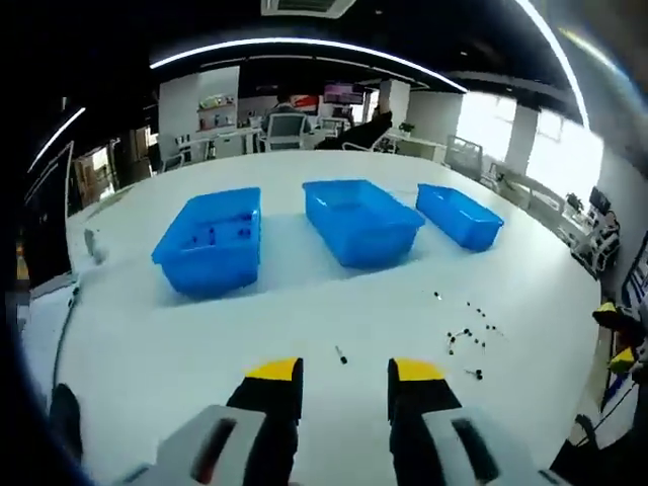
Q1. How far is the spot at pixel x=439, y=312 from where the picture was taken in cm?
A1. That's 20.8 cm.

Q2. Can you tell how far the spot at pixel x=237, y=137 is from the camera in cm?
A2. That's 229.0 cm.

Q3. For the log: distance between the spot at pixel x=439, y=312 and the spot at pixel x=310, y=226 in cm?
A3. approx 22.1 cm

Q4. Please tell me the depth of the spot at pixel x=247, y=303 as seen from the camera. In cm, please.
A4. I'd estimate 19.7 cm.

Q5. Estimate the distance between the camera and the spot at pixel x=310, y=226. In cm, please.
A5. It's about 32.4 cm away.

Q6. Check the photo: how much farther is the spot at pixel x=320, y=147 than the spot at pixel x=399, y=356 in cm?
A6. Around 206.8 cm deeper.

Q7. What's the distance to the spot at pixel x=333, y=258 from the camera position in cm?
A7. It's roughly 26.4 cm from the lens.

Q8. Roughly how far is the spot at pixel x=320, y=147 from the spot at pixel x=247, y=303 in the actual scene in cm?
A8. It's about 247.3 cm.

